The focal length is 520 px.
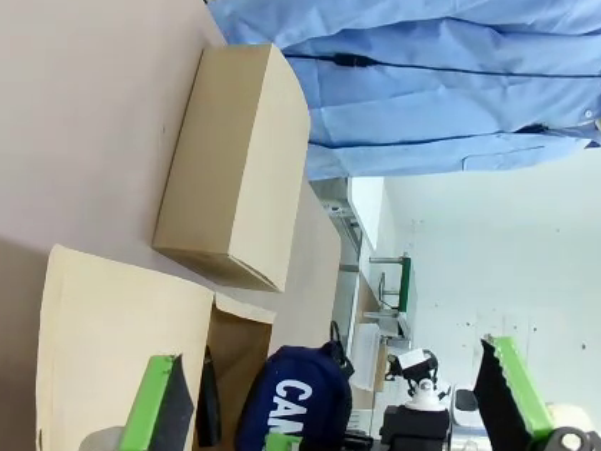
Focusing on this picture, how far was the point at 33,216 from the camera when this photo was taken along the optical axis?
35.0 cm

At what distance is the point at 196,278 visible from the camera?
0.592m

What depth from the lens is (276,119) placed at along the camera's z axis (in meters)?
0.558

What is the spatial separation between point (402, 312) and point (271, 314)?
2.093m

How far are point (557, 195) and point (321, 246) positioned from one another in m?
2.568

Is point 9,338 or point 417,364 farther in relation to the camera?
point 417,364

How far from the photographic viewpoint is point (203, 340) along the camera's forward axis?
0.438m

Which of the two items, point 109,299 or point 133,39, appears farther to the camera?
point 133,39

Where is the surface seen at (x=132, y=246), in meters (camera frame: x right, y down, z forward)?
(-0.158, 0.020, 0.472)

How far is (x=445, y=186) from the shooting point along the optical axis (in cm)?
338.9

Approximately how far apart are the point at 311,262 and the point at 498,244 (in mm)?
2849

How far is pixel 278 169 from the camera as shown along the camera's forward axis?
22.71 inches

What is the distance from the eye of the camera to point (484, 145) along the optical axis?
84.8cm

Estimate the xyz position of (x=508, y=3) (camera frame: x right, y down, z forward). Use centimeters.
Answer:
(30.2, -32.3, 66.7)

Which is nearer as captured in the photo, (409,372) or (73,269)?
(73,269)

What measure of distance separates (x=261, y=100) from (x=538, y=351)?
3177 mm

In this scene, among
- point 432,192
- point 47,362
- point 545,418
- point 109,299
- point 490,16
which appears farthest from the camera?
point 432,192

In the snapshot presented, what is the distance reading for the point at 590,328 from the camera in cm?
302.0

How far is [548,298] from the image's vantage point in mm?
3229

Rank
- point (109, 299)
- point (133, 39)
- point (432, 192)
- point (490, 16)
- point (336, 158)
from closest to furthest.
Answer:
point (109, 299), point (133, 39), point (490, 16), point (336, 158), point (432, 192)

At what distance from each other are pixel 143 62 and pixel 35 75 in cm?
14.4

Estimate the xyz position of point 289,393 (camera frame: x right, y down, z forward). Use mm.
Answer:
(-11, 168, 505)

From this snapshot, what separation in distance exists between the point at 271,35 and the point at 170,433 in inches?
27.34
